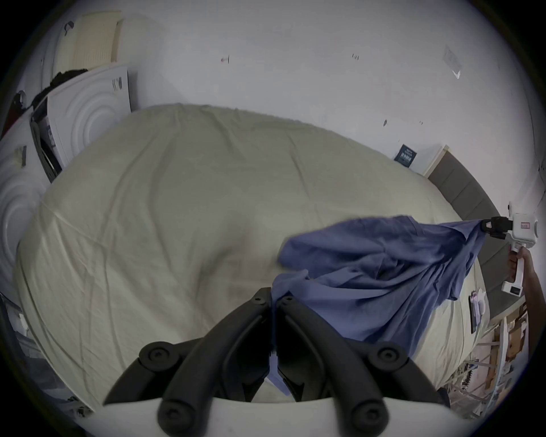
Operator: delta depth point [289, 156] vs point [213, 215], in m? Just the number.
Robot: 0.177
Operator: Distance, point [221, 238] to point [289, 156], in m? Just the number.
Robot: 0.315
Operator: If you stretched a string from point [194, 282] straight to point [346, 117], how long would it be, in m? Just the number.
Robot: 1.017
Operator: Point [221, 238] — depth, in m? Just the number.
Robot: 0.240
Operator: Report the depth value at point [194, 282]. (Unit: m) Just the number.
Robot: 0.192
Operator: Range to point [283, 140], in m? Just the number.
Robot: 0.509
